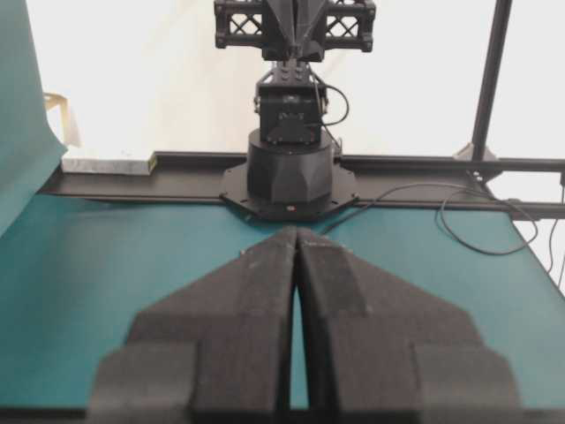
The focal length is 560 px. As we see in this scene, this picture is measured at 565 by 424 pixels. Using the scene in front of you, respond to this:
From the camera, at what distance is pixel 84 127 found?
1331 mm

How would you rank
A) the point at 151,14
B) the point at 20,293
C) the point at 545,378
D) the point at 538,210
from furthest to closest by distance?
1. the point at 151,14
2. the point at 538,210
3. the point at 20,293
4. the point at 545,378

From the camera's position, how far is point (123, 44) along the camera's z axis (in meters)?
1.22

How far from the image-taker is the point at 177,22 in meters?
1.19

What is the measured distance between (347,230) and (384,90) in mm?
609

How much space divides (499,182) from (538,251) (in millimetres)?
241

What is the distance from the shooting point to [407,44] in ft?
3.86

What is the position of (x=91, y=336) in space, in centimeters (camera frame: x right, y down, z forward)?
(-17.6, 12.4, 54.3)

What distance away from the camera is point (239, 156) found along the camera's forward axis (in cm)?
89.5

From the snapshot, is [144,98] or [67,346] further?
[144,98]

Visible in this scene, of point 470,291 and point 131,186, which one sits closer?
point 470,291

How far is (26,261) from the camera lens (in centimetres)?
65.2

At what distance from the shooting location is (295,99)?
69.1 cm

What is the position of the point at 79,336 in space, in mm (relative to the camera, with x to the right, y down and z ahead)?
(-187, 124, 543)

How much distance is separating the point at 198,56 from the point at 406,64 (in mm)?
451

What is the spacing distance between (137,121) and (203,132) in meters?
0.16

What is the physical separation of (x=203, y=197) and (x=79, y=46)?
0.65m

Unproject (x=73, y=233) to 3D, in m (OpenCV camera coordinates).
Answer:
(-0.251, 0.032, 0.704)

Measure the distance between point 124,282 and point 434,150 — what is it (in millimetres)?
893

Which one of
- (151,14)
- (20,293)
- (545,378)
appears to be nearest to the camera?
(545,378)

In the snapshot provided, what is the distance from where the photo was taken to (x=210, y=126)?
1.31m

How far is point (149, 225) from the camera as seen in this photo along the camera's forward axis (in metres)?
0.72
